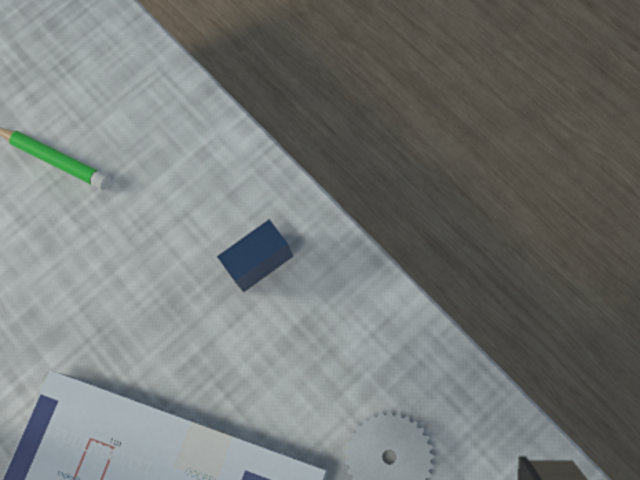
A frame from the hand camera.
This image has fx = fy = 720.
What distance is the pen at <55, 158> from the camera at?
43.2 centimetres
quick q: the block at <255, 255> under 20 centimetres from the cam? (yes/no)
no
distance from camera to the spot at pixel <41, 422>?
37.3 centimetres
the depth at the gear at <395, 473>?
36.6 centimetres
